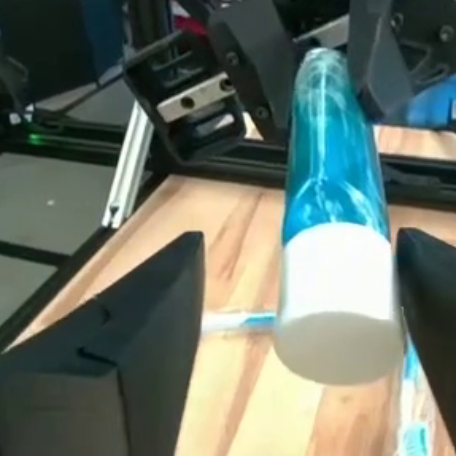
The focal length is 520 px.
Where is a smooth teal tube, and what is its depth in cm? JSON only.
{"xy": [336, 180], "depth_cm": 10.1}
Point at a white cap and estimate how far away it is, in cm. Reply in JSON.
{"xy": [339, 334], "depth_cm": 8.3}
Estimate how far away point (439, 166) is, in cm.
54.4
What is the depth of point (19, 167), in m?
2.38
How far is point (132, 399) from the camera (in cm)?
6.3
